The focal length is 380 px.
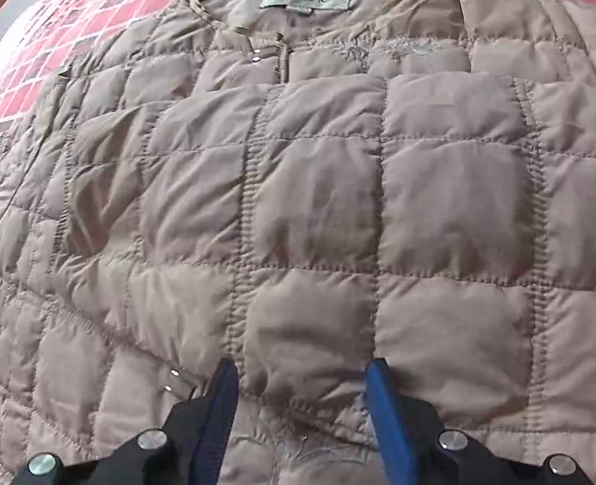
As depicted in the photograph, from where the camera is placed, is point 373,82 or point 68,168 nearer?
point 373,82

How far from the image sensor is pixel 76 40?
13.43 inches

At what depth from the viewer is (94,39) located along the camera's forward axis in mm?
323

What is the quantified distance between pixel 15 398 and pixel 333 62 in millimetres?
287

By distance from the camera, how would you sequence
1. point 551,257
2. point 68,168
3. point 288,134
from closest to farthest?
1. point 551,257
2. point 288,134
3. point 68,168

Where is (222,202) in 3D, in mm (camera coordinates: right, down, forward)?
(-31, -17, 153)

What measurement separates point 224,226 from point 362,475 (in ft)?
0.36

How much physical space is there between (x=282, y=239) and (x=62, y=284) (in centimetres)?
14.3

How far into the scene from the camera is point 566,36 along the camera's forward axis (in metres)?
0.14

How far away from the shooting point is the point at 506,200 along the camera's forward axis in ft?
0.38

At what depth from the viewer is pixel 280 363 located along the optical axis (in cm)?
13.2

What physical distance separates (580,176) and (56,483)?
0.18 meters

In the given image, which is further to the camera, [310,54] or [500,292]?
[310,54]

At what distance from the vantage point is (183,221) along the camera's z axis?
158mm

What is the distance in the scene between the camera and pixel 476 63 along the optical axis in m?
0.15

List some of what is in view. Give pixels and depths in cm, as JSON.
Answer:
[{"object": "jacket", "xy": [424, 219], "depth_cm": 12.6}]

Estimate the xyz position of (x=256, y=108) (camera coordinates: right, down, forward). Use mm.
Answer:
(-18, -60, 163)

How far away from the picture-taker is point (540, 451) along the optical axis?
0.10 metres
